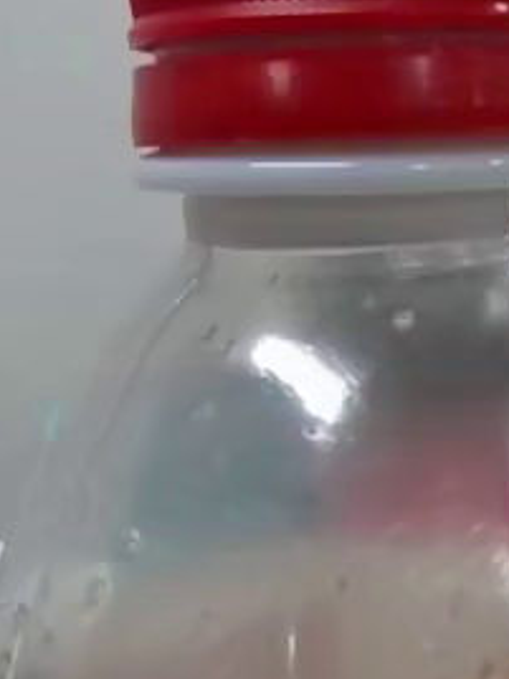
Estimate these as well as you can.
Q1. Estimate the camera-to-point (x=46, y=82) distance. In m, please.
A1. 1.77 m.

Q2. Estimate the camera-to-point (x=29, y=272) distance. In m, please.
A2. 1.77 m.

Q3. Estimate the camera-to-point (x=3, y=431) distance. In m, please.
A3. 1.76 m.

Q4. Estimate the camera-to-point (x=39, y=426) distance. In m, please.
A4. 1.81 m.

